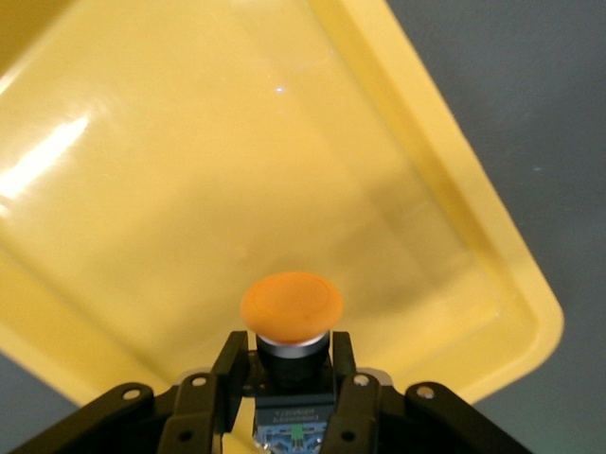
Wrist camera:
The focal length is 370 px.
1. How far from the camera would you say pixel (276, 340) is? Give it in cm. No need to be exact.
13cm
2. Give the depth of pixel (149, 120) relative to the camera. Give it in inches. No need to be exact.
7in
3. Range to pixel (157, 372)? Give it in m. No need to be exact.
0.25m
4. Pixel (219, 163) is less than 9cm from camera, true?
no
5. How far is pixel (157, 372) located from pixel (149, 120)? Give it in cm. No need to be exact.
17cm
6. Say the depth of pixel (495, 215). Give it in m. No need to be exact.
0.19m
